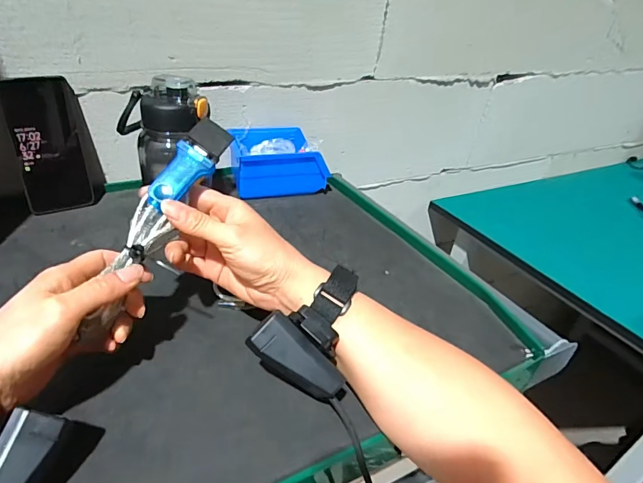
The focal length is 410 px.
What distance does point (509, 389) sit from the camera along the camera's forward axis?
29.5 cm

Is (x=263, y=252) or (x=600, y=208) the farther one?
(x=600, y=208)

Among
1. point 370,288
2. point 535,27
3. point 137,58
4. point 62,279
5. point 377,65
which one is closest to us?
point 62,279

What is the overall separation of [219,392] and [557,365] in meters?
0.36

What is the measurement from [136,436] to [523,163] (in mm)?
1094

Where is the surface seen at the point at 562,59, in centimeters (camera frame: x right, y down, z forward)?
(51.2, -39.2, 94.5)

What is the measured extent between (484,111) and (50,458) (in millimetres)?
941

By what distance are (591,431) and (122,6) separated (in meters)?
1.68

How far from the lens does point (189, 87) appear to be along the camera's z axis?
45.7cm

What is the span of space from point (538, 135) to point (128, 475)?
3.666 ft

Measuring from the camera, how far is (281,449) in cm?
29.0

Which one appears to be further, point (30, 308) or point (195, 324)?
point (195, 324)

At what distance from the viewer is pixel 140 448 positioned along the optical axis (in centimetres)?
27.1

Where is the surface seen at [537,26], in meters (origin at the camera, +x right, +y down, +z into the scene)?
(0.418, -0.422, 0.856)

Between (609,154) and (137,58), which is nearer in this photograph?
(137,58)

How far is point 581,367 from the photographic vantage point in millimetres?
1393

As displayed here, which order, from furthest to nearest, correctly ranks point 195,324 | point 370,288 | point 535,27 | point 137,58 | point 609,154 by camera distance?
point 609,154 > point 535,27 > point 137,58 > point 370,288 > point 195,324

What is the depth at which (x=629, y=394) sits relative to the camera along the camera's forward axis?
129.5cm

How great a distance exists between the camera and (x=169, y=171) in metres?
0.33

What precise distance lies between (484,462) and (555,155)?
42.62 inches

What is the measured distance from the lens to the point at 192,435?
11.17 inches

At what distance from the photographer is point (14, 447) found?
8.46 inches

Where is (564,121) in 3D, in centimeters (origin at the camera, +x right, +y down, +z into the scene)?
(59.6, -29.8, 108.8)
